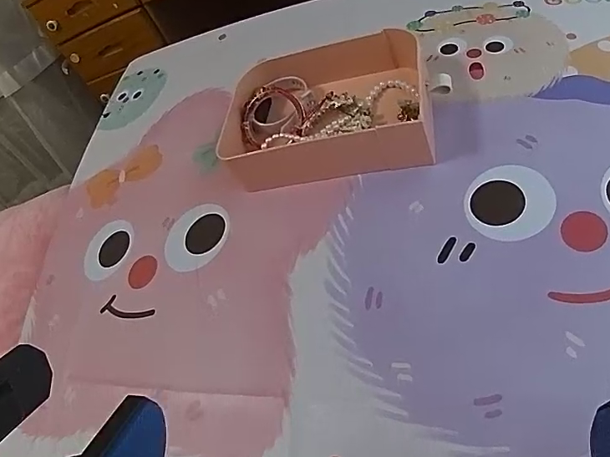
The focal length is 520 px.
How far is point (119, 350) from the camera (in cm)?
39.3
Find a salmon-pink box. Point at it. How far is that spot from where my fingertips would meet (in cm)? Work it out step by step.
Where the fingertips would meet: at (383, 404), depth ≈ 12.9 cm
Salmon-pink box: at (348, 67), depth ≈ 46.5 cm
Forward = object depth - fingertip depth = 46.5 - 12.9 = 33.6 cm
Right of the fingertips ≈ -3.0 cm
Down from the fingertips ≈ -22.3 cm
Total distance = √(forward² + right² + down²) = √(33.6² + (-3.0)² + (-22.3)²) = 40.4 cm
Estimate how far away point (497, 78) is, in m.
0.430
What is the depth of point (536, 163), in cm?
37.4
